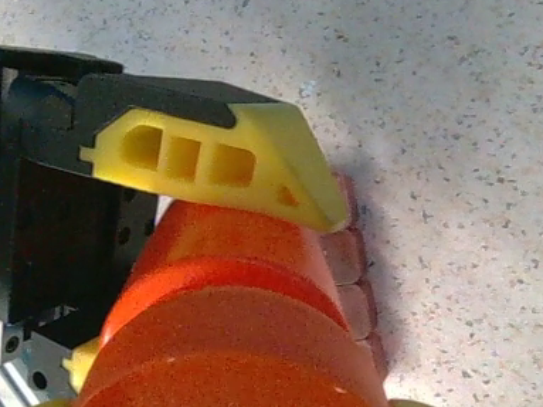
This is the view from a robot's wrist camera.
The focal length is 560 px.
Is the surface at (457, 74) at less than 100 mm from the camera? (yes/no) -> no
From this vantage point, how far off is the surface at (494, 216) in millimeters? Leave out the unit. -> 273
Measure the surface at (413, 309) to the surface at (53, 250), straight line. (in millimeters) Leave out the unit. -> 196
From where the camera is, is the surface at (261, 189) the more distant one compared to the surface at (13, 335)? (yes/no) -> no
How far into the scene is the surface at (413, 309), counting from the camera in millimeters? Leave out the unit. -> 292
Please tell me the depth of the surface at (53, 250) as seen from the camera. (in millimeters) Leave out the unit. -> 160
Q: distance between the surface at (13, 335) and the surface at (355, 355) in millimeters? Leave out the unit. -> 123
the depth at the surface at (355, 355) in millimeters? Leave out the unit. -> 82
